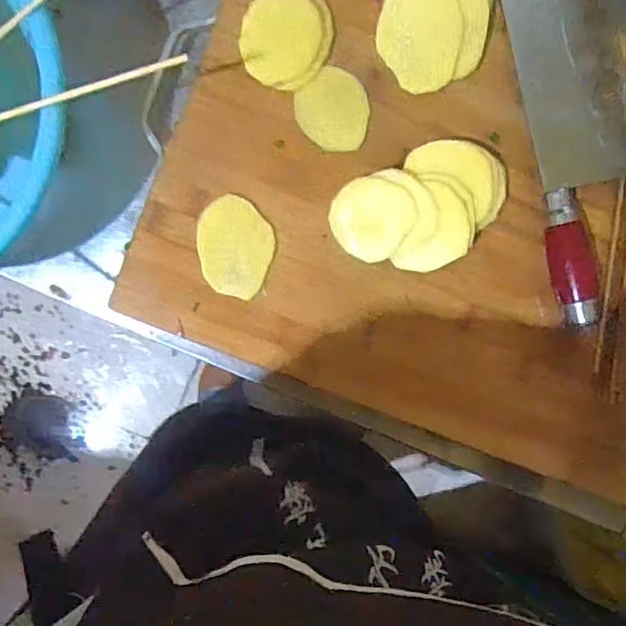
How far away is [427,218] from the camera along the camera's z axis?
1.446 feet

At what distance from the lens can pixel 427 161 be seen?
447 mm

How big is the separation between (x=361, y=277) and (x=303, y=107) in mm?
136

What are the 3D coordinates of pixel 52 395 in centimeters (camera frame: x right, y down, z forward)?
(-59.2, 18.9, 133.1)

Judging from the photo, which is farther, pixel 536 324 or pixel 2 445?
pixel 2 445

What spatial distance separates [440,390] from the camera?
0.47 meters

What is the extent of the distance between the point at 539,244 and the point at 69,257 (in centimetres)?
37.9

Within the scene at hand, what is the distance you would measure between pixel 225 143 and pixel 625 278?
34.5 cm

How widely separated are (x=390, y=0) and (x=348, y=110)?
0.275 feet

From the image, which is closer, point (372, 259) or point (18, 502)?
point (372, 259)

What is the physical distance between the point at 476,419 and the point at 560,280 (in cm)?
13.1

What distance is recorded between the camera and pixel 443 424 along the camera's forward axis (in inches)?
18.57

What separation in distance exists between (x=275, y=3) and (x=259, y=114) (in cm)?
7.8

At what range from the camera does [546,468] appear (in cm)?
46.5

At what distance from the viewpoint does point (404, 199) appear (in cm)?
44.2

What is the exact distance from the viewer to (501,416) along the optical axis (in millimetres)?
472

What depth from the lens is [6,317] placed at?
4.364ft

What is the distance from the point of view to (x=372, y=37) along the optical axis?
470mm

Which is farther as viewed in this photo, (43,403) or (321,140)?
(43,403)

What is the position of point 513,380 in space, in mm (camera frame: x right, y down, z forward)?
(166, 56, 471)

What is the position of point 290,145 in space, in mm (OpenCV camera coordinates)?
(-17, -127, 461)
